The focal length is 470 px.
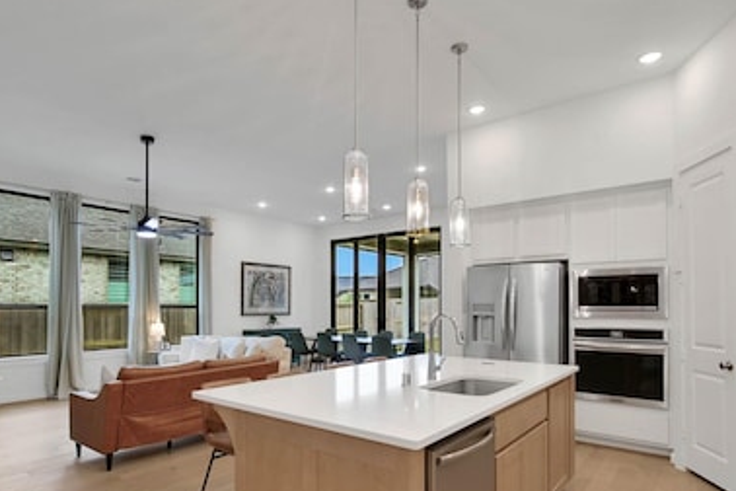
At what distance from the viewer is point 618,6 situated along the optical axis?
326 centimetres

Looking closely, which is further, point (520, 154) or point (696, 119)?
point (520, 154)

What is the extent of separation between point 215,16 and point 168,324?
5834 millimetres

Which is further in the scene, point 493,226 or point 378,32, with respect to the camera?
point 493,226

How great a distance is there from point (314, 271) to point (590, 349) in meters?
6.78

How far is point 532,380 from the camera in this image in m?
2.58

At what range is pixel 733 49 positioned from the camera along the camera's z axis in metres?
3.47

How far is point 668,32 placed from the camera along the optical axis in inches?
142

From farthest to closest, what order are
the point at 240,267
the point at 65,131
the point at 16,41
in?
the point at 240,267
the point at 65,131
the point at 16,41

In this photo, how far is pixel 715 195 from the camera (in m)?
3.54

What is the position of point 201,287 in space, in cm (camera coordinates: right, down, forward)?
(-298, 78, 798)

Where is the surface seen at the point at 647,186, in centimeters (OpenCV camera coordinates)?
(227, -44, 424)

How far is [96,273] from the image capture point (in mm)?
6728

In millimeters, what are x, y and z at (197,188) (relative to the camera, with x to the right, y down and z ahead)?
(-2630, -820, 7074)

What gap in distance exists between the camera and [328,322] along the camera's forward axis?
10.0 m

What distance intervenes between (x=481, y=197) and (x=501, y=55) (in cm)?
151

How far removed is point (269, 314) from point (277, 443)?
24.6 feet

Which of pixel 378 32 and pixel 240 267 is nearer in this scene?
pixel 378 32

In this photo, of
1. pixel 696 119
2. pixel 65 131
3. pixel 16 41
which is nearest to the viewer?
pixel 16 41

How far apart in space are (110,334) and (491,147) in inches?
235

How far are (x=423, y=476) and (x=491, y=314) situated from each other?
3.29 metres

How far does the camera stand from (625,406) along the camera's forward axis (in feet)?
13.4

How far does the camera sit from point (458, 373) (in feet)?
9.17
